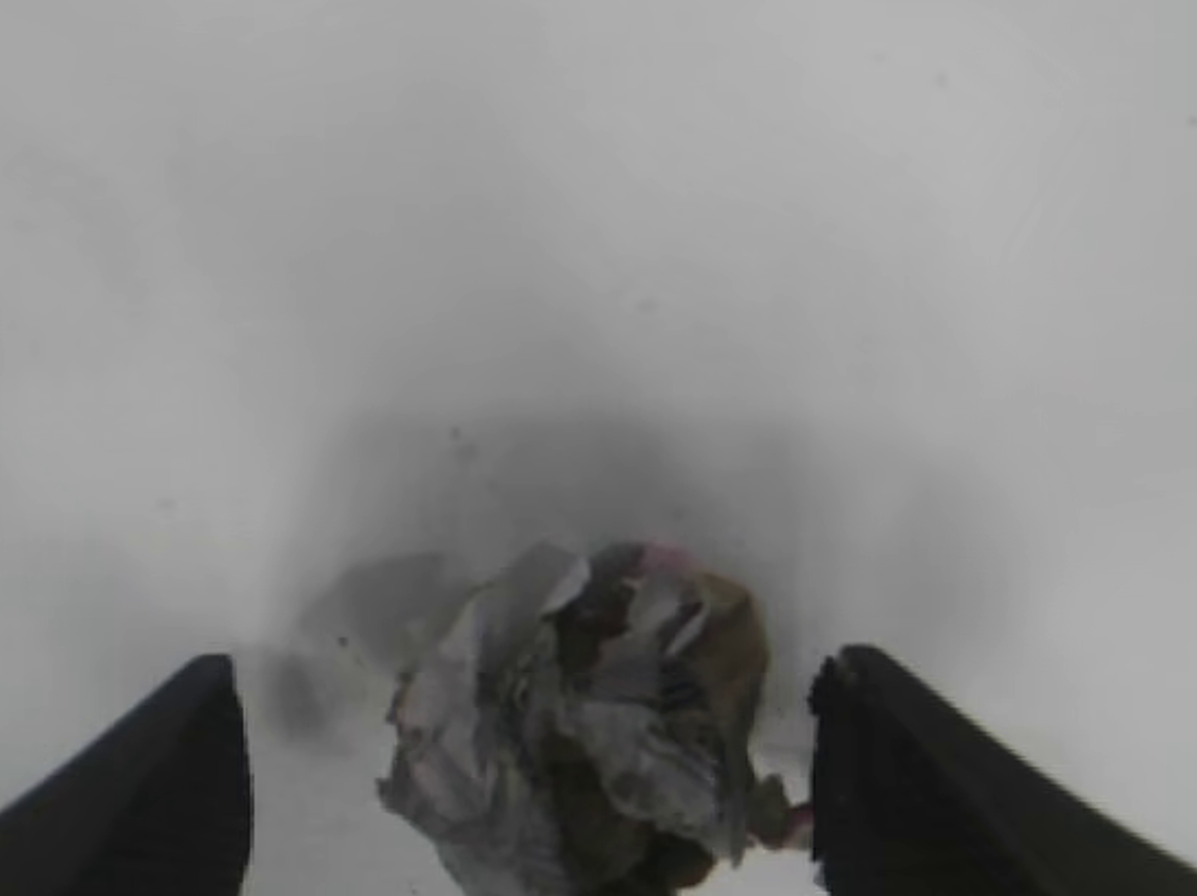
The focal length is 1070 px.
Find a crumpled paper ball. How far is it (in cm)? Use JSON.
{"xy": [582, 772], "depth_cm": 11.8}
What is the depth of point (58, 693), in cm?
12.6
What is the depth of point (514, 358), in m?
0.121
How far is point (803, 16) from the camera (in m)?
0.115
